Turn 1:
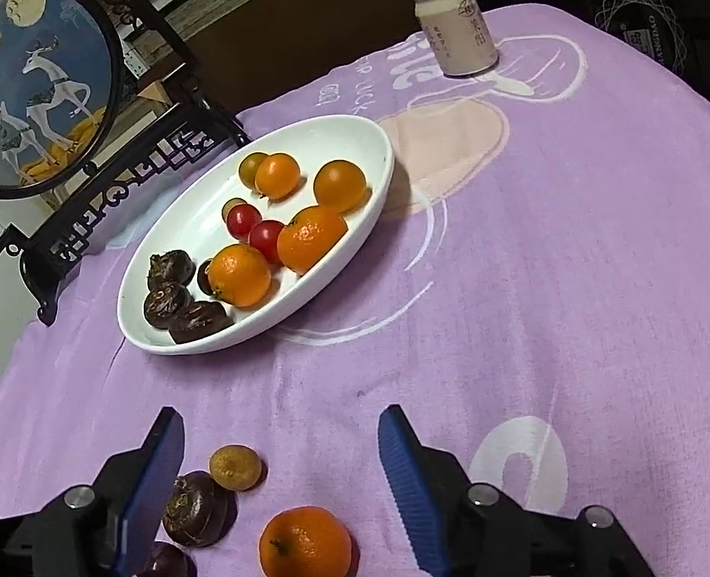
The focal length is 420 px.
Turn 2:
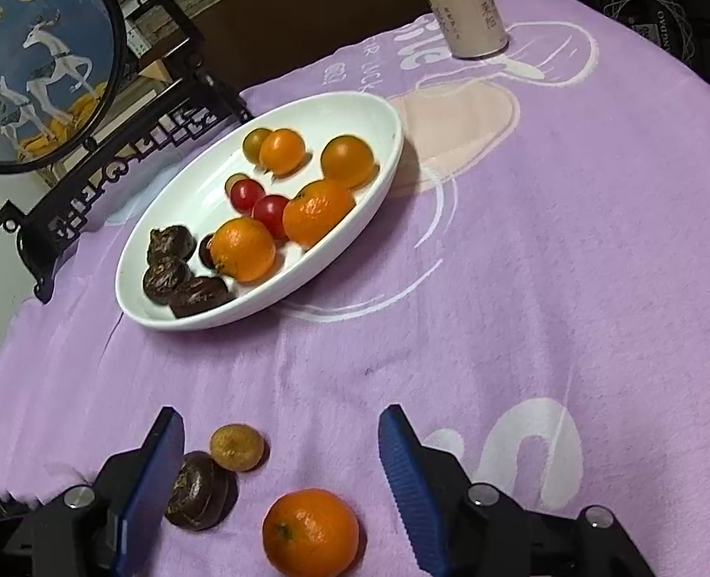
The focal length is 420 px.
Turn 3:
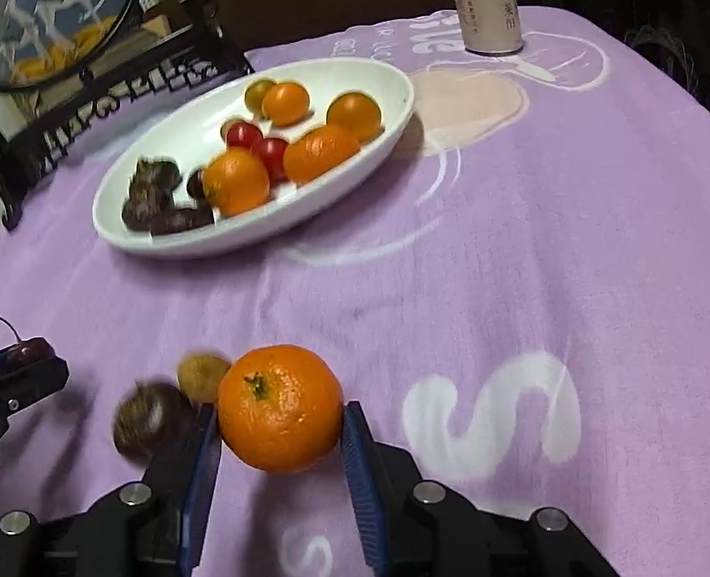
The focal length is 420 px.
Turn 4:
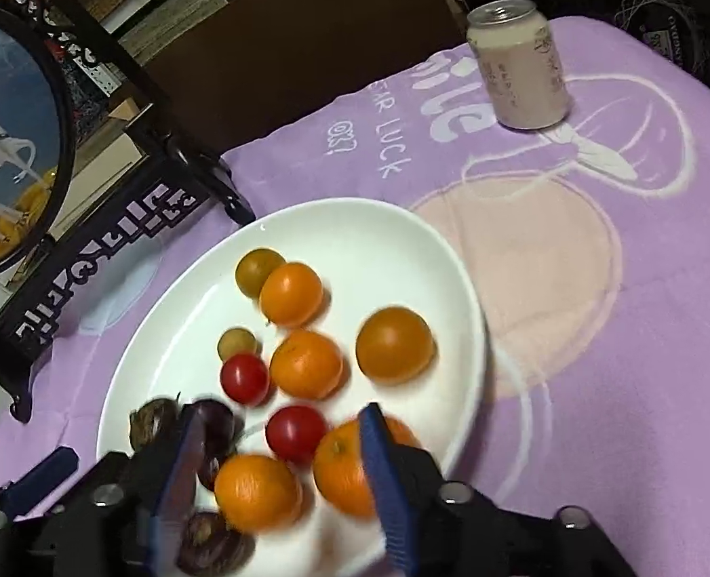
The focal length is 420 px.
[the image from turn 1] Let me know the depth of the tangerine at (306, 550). Depth: 13.3 cm.
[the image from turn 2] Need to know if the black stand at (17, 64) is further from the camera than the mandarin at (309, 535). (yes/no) Yes.
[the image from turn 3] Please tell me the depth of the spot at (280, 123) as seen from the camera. Estimated at 31.9 cm.
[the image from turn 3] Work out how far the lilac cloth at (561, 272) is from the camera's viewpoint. About 17.4 cm from the camera.
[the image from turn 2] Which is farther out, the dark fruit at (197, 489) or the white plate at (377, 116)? The farther one is the white plate.
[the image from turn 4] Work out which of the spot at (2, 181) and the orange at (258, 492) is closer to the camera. The orange at (258, 492) sits closer.
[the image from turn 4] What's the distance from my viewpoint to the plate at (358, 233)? The plate at (358, 233) sits about 26.5 cm away.
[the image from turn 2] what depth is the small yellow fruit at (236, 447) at 17.7 cm or so.
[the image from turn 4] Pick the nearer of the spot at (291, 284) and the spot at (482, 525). The spot at (482, 525) is nearer.
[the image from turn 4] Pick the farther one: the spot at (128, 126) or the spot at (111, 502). The spot at (128, 126), it's more distant.
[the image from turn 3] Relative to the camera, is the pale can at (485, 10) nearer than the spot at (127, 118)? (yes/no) Yes.
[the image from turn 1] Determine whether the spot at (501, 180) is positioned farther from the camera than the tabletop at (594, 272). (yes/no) Yes.
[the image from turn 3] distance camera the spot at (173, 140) About 35.0 cm from the camera.
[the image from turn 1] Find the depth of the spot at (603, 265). About 18.1 cm.
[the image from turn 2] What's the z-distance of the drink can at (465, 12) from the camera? Depth: 32.1 cm.
